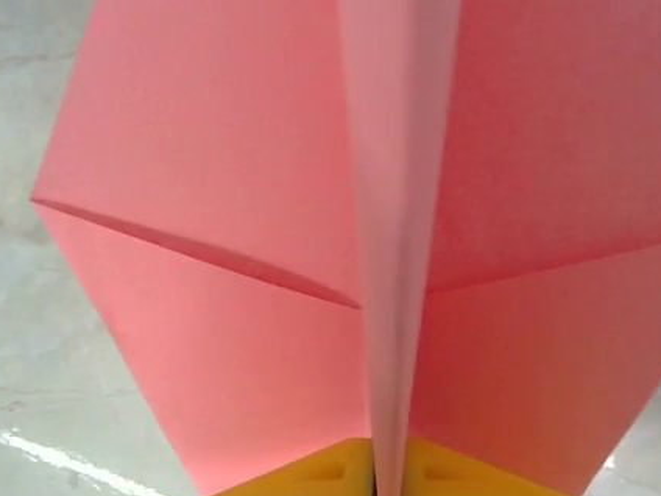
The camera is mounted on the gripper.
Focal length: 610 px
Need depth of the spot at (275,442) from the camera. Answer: The depth is 0.115 metres.
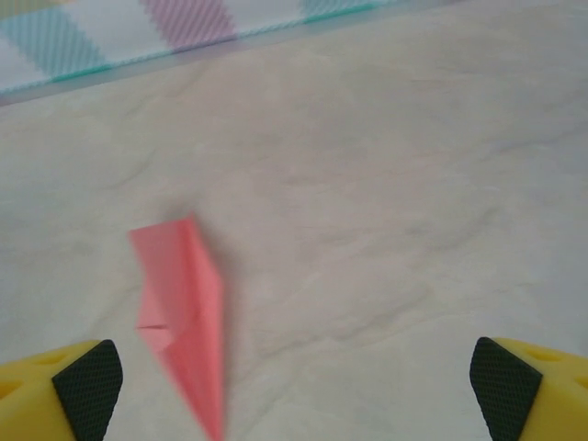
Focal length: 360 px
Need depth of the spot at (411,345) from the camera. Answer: The depth is 0.295 metres.
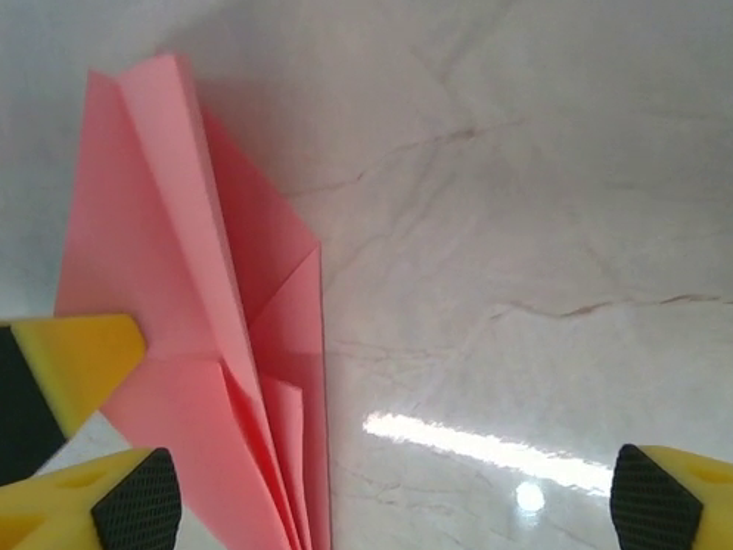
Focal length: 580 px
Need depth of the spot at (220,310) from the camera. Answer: The depth is 0.183 metres.
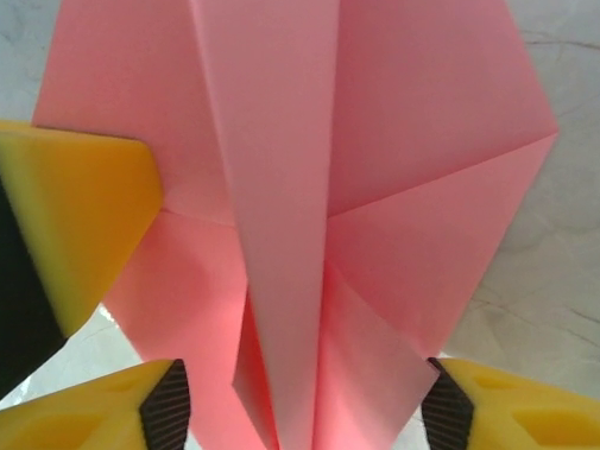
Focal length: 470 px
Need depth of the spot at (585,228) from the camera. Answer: The depth is 0.087 metres.
